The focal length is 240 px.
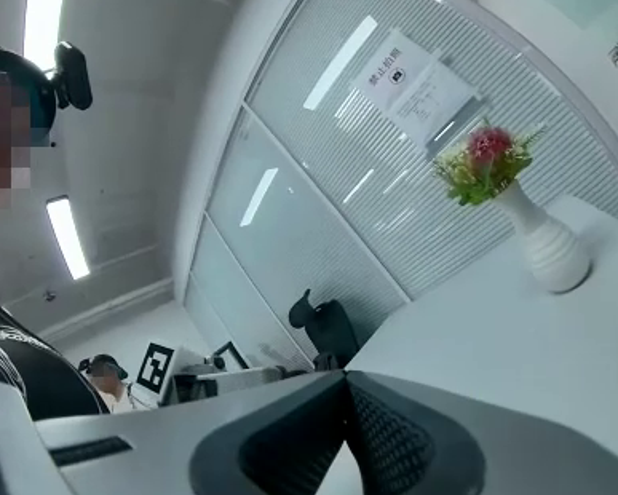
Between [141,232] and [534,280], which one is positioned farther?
[141,232]

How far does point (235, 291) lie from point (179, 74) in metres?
2.271

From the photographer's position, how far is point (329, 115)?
1190mm

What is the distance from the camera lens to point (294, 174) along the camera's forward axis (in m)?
1.465

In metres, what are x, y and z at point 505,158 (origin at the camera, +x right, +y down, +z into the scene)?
(0.288, -0.139, 0.279)

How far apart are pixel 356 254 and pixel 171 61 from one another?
264.7 centimetres

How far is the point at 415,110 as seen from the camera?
0.885 meters

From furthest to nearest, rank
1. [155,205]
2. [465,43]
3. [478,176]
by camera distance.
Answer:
1. [155,205]
2. [465,43]
3. [478,176]

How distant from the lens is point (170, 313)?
375.1 centimetres

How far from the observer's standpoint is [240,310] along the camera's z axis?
2.478 metres

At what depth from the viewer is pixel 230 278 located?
7.878 ft

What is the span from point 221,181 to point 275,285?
99.2cm

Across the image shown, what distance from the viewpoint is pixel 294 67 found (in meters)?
1.248

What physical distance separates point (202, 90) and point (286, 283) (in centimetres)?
181.5

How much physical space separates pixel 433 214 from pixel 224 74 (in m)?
1.835

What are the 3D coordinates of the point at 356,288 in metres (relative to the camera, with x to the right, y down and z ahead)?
(0.277, 0.240, 1.385)

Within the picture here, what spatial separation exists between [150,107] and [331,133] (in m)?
2.339

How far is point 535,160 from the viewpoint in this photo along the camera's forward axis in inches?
24.91

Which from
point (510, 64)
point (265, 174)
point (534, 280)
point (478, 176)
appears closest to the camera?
point (478, 176)

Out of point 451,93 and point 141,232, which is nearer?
point 451,93

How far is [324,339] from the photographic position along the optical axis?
4.835 ft

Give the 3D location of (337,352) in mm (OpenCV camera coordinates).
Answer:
(163, 641, 1399)

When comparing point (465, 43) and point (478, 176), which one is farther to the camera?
point (465, 43)
